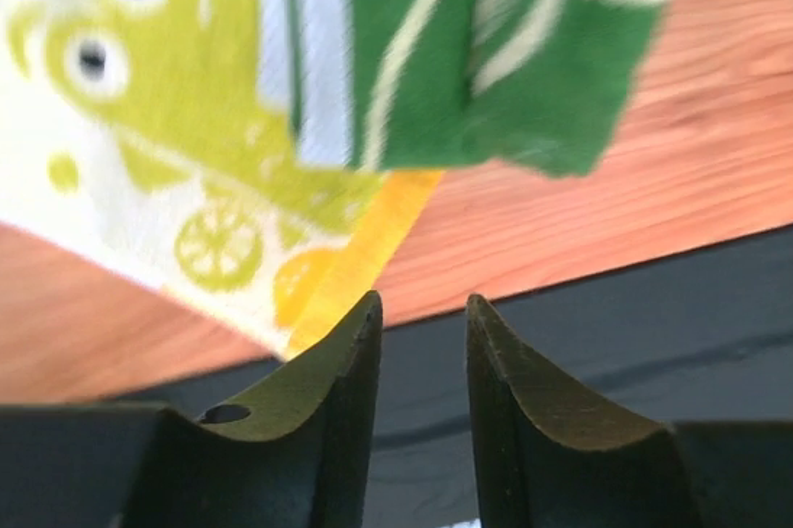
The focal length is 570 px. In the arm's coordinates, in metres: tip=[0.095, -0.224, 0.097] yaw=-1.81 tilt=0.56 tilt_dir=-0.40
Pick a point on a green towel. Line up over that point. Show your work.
Green towel: at (457, 38)
Going straight down, the gripper lands at: (403, 222)
Offset right in the picture ≈ 0.018 m
Offset up in the picture ≈ 0.071 m
Picture right, in the arm's axes = (cos(yaw), sin(yaw)) = (cos(-1.81), sin(-1.81)) = (-0.237, -0.972)
Picture up, in the arm's axes = (-sin(yaw), cos(yaw)) = (0.972, -0.237)
Move = offset right × picture right + offset up × picture up = 0.018 × (-0.237, -0.972) + 0.071 × (0.972, -0.237) = (0.065, -0.034) m
Goal = tip + move = (0.095, -0.224) + (0.065, -0.034) = (0.160, -0.258) m
Distance to move = √(0.065² + (-0.034)²) = 0.073 m
Lined up before the move (within 0.02 m)? 0.073 ≥ 0.02, so no
